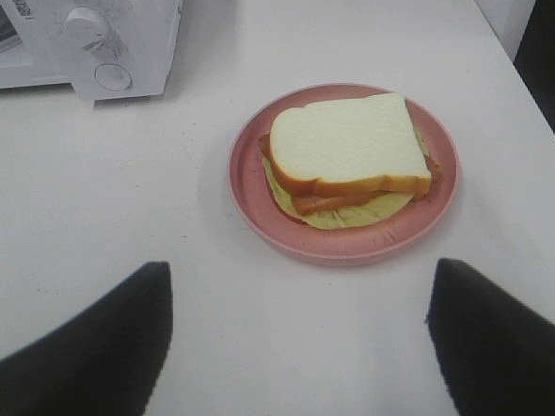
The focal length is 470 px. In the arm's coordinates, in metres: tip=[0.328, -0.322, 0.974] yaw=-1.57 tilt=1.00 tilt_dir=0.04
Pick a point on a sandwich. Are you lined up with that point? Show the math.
Sandwich: pixel (344, 156)
Going straight down, the gripper lands: below the image
Gap right in the image ≈ 0.032 m
Gap up in the image ≈ 0.201 m
Image right, in the arm's axes = (cos(yaw), sin(yaw)) = (cos(-1.57), sin(-1.57)) = (0.001, -1.000)
Image up, in the arm's axes = (-sin(yaw), cos(yaw)) = (1.000, 0.001)
Move = gap right · image right + gap up · image up = 0.032 · (0.001, -1.000) + 0.201 · (1.000, 0.001) = (0.201, -0.032) m
Target = tip + move = (0.328, -0.322) + (0.201, -0.032) = (0.529, -0.354) m
Length of the move = √(0.201² + (-0.032)²) = 0.204 m
Lined up (within 0.02 m)? 0.204 ≥ 0.02, so no
